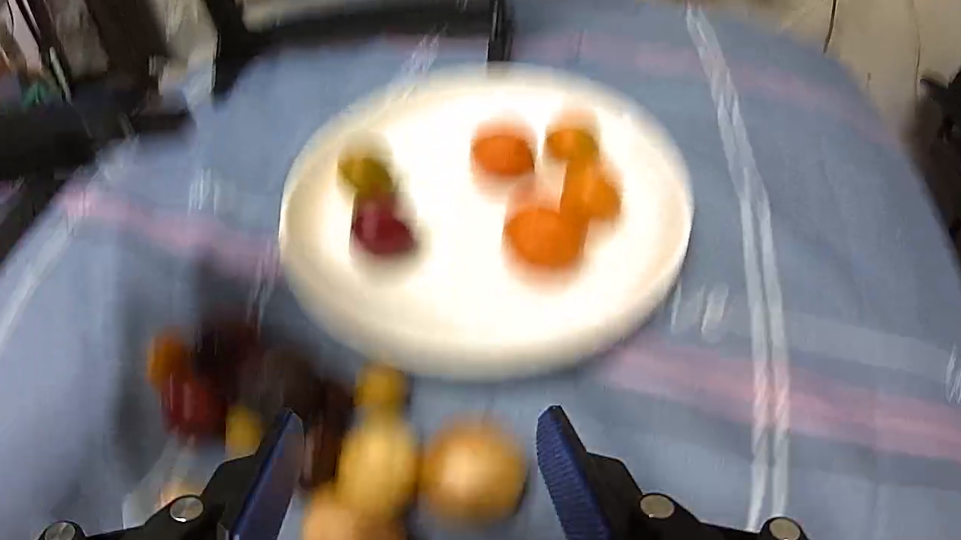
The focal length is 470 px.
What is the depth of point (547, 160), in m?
0.311
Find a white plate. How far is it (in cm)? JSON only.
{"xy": [452, 311], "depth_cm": 25.2}
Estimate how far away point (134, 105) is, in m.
0.138
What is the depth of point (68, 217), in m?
0.395
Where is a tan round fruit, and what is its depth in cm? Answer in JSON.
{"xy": [473, 467], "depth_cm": 17.8}
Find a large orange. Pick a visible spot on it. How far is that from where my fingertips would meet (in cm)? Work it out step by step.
Where the fingertips would meet: at (426, 426), depth ≈ 12.9 cm
Large orange: at (548, 239), depth ≈ 23.3 cm
Ahead = object depth - fingertip depth = 23.3 - 12.9 = 10.4 cm
Right of the fingertips ≈ 6.4 cm
Down from the fingertips ≈ -6.7 cm
Total distance = √(ahead² + right² + down²) = √(10.4² + 6.4² + (-6.7)²) = 13.9 cm
